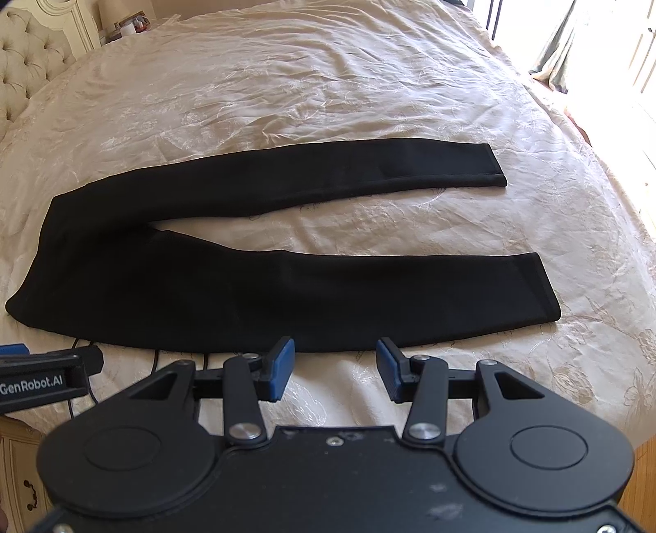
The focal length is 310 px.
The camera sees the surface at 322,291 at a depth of 32.0 centimetres.
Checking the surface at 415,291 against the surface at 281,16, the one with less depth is the surface at 415,291.
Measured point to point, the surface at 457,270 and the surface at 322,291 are 15.1 centimetres apart.
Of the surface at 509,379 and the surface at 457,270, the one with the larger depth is the surface at 457,270.
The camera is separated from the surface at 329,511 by 3.7 centimetres.
